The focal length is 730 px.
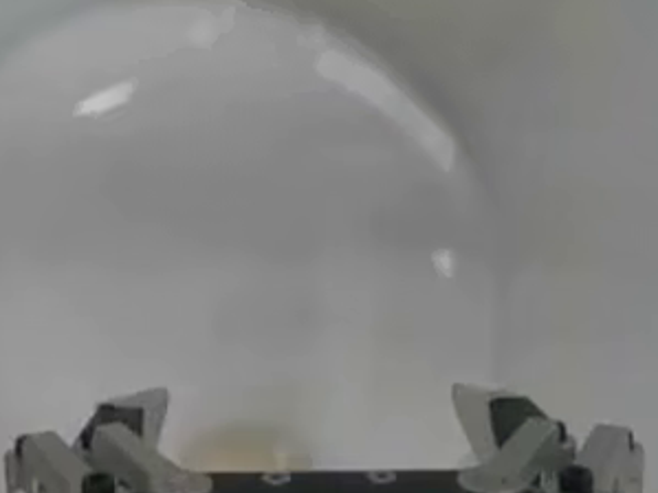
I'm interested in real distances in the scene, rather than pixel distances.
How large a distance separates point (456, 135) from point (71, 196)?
0.213 m

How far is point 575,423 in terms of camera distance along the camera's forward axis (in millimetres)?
441

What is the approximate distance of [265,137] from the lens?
38.4 cm

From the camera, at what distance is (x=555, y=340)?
0.436 metres

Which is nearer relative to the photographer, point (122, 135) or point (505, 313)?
point (122, 135)

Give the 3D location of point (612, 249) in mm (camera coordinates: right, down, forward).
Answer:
(169, 2, 444)

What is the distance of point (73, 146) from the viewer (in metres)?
0.359

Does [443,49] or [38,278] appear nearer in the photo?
[38,278]

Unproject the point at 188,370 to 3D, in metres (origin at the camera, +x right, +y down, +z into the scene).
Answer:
(-0.074, 0.065, 0.378)

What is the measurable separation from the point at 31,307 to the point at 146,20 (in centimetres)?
15.7

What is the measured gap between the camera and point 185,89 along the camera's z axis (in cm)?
37.1

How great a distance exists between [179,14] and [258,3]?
4.4 centimetres

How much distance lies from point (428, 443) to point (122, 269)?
19.3cm

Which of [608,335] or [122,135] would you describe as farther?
[608,335]

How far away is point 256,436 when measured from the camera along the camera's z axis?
38.7 centimetres

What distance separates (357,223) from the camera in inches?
15.66

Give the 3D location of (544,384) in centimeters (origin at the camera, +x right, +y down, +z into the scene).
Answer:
(12.5, 8.0, 43.5)

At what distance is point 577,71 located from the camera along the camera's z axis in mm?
436

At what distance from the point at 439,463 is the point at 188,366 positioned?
0.151 m

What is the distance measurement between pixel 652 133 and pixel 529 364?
0.159m

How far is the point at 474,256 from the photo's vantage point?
41.5cm
